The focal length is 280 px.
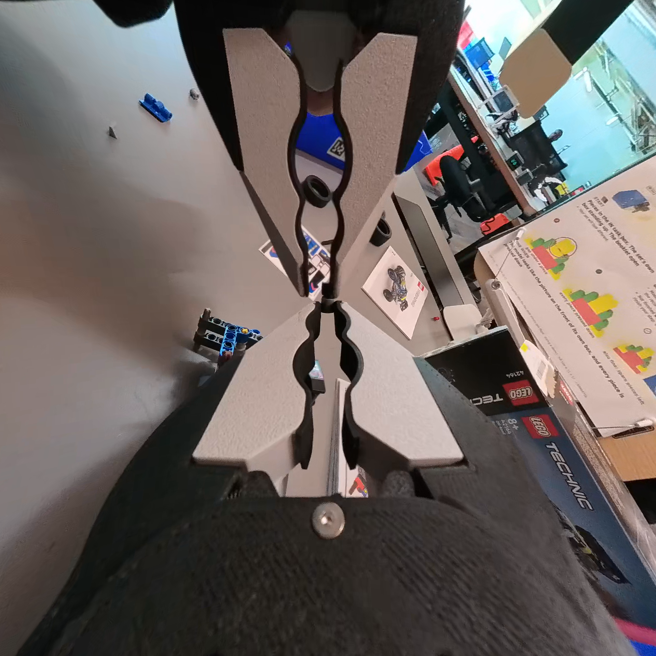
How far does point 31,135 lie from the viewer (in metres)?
0.197

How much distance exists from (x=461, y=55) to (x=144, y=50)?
529.3 cm

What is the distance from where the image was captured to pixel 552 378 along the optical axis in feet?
0.821

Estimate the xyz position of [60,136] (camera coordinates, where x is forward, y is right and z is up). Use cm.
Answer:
(20.9, -20.3, 14.5)

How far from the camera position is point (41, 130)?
0.665 ft

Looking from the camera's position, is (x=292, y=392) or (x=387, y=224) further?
(x=387, y=224)

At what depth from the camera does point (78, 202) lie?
0.655 ft

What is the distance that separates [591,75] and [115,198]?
24.538 feet

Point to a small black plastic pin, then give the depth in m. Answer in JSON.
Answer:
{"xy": [327, 304], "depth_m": 0.146}

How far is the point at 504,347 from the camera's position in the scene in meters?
0.236

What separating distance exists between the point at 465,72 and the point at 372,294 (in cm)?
545.1

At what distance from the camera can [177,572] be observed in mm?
43

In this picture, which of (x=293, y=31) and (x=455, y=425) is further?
(x=293, y=31)

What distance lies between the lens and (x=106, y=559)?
48mm

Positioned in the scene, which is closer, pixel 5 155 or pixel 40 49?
pixel 5 155

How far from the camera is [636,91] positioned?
4211 mm

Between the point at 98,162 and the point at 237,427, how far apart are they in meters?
0.269

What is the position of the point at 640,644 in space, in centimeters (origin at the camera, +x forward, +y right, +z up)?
(29.0, 32.9, -33.3)

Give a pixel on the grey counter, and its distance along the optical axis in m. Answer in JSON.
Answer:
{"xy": [106, 248], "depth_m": 0.199}
